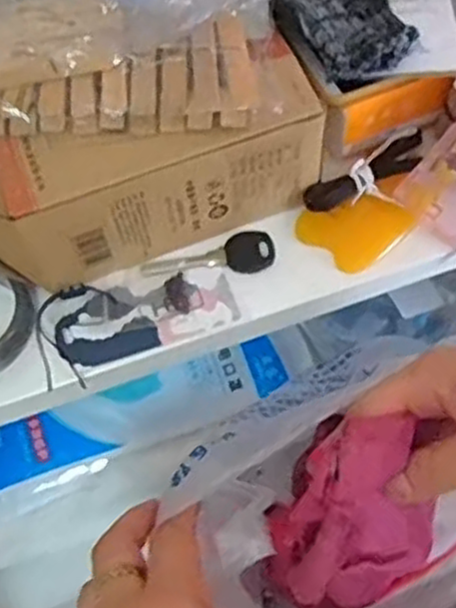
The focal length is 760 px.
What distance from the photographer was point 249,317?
41.9 cm

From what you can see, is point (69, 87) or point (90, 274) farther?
point (90, 274)

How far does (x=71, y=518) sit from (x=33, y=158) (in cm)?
23.4

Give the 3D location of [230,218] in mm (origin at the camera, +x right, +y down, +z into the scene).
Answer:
(2, -49, 430)

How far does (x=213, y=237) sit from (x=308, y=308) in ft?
0.226

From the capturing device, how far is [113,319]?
0.417m

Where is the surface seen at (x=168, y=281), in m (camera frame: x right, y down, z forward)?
(-0.034, -0.013, 0.429)

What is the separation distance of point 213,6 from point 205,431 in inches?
10.21

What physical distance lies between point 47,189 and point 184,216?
77mm

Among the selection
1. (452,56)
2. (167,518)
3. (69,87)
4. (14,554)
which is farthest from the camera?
(14,554)

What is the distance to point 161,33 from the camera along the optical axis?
38.3 cm

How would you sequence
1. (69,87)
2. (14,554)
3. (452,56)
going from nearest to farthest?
1. (69,87)
2. (452,56)
3. (14,554)

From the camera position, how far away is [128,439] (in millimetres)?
485

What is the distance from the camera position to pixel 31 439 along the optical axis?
0.479 meters

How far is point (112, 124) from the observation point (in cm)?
37.7

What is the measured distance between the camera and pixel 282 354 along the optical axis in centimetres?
54.0

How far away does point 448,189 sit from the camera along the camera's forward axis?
1.393 ft

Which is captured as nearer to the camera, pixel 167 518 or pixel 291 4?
pixel 167 518

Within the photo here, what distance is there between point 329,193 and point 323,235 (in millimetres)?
24

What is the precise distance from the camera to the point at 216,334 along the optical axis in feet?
1.360

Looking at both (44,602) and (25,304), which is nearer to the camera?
(25,304)

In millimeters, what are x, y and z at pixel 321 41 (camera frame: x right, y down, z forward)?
(50, -140, 398)

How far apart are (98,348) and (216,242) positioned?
90mm
